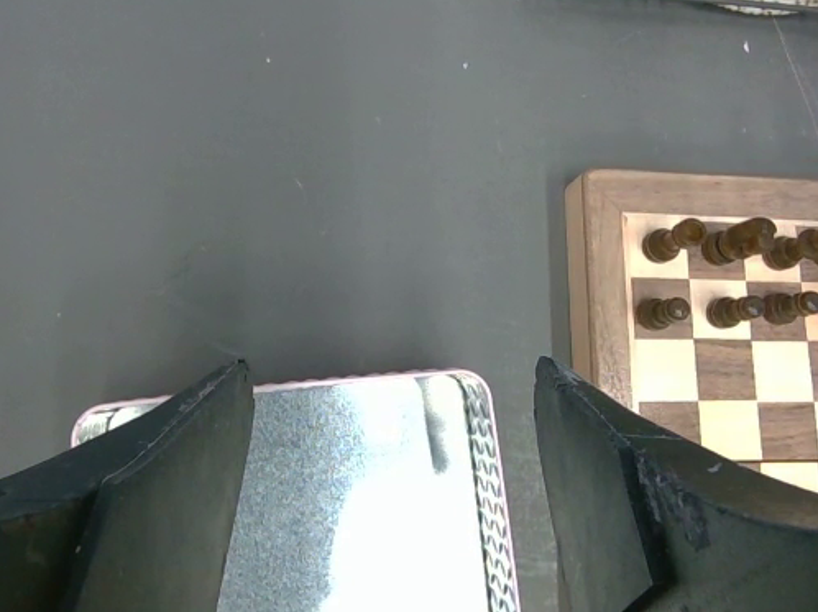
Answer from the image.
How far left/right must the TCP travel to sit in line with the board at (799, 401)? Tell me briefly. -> Looks like 7.9 inches to the right.
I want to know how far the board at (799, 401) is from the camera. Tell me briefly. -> 12.3 inches or so.
